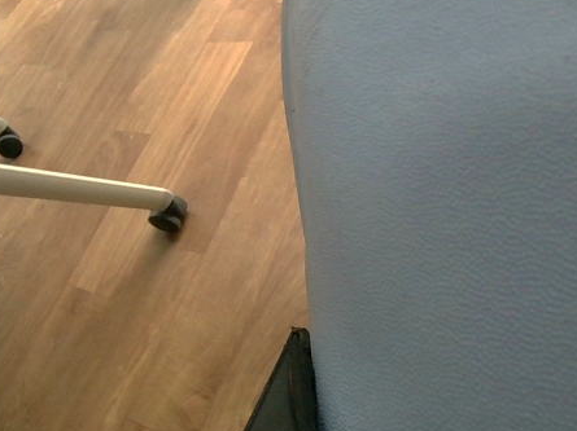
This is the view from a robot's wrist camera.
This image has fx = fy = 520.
Query: i need the depth for the spot at 468,157
[cm] Just the number.
Result: 6.2
Query: Would you say the spot at 5,231 lies more than 200 centimetres from where the camera is? (Y/N)
Result: N.
Query: Estimate how far the spot at 69,14 lies from the spot at 173,7 in the physical scene. [cm] Just the number.
Result: 34.9
Query: Is distance camera to the spot at 208,146 smaller than 140 centimetres? (Y/N)
Result: Y.
Query: By how much does the camera's distance to the spot at 69,14 exceed its distance to the spot at 121,109? [cm] Just the number.
Result: 30.9
Query: what is distance of the spot at 79,303 to the camera
[cm] Just the number.
Result: 76.4
